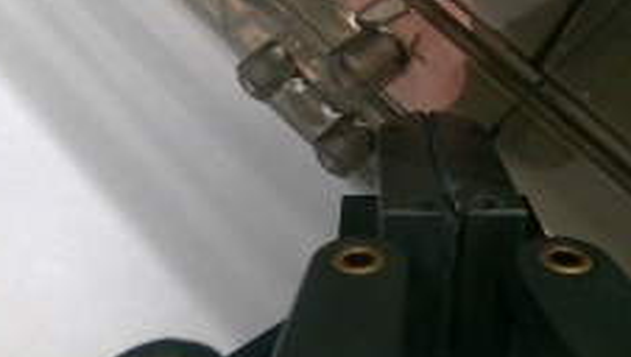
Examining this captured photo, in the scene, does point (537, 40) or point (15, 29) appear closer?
point (537, 40)

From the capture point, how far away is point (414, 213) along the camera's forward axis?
74 mm

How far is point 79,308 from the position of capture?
0.448ft

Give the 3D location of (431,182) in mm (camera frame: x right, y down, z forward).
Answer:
(15, 1, 79)

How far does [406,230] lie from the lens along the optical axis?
75 millimetres

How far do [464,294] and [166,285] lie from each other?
3.21 inches

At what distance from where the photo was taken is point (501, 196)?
7.4cm

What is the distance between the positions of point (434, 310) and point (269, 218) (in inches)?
2.88

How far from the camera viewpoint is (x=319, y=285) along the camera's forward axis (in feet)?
0.22

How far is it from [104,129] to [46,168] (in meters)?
0.01

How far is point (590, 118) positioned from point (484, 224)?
0.02 meters

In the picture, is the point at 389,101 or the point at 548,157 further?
the point at 389,101

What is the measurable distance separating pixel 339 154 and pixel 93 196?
0.06 m

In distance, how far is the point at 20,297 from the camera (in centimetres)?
13.7

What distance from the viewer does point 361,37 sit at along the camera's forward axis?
100 mm

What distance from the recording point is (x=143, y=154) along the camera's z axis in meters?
0.15

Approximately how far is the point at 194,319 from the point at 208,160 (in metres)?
0.04

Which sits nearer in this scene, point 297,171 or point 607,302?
point 607,302

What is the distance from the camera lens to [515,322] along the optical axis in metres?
0.07

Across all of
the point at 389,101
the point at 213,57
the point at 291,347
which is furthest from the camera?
the point at 213,57

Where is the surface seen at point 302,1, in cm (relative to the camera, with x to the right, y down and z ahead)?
(-0.2, -3.3, 11.2)

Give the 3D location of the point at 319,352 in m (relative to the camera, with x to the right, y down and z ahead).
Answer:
(0.001, 0.016, 0.058)

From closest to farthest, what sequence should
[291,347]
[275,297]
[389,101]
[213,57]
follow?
1. [291,347]
2. [389,101]
3. [275,297]
4. [213,57]
